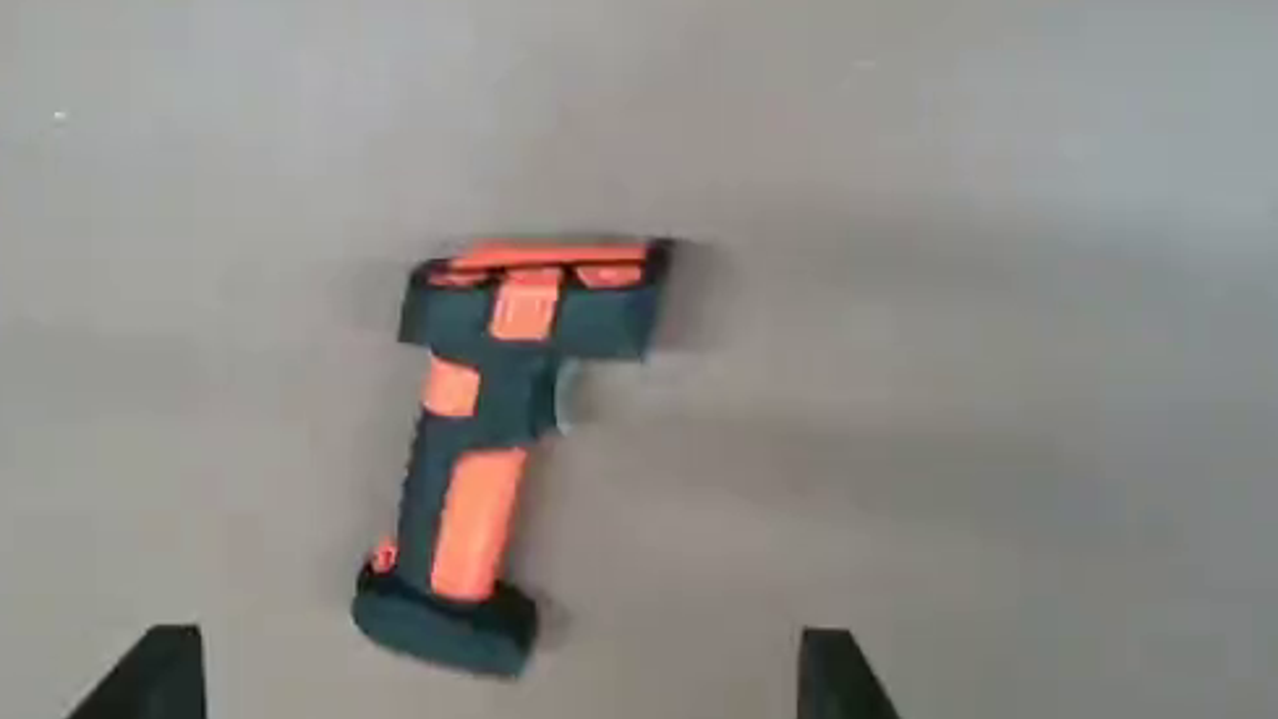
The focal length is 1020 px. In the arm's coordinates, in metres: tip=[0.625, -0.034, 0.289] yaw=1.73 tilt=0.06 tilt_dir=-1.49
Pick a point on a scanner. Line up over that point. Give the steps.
Scanner: pixel (484, 451)
Where the gripper would land: (593, 353)
Error right in the image ≈ -0.043 m
Error up in the image ≈ -0.035 m
Image right, in the arm's axes = (cos(yaw), sin(yaw)) = (cos(1.73), sin(1.73)) = (-0.159, 0.987)
Image up, in the arm's axes = (-sin(yaw), cos(yaw)) = (-0.987, -0.159)
Move = error right * image right + error up * image up = -0.043 * (-0.159, 0.987) + (-0.035) * (-0.987, -0.159) = (0.041, -0.037) m
Goal = tip + move = (0.625, -0.034) + (0.041, -0.037) = (0.666, -0.071) m
Distance to move = sqrt(0.041^2 + (-0.037)^2) = 0.055 m
Already lined up (within 0.02 m)? 0.055 >= 0.02, so no
